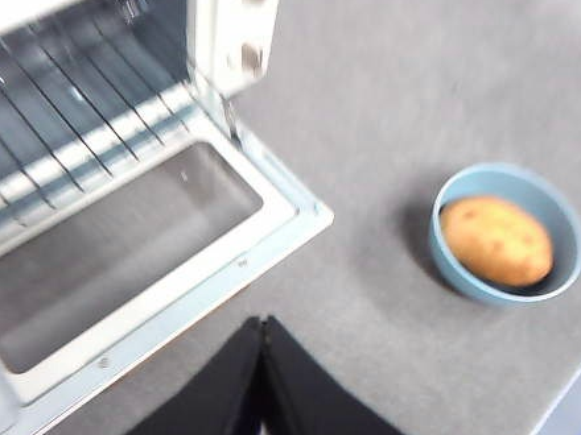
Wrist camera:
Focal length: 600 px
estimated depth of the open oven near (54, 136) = 48.5 cm
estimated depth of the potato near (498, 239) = 48.5 cm
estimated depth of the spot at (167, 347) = 45.6 cm
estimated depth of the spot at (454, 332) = 49.9 cm
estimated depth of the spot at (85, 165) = 47.6 cm
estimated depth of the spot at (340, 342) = 48.0 cm
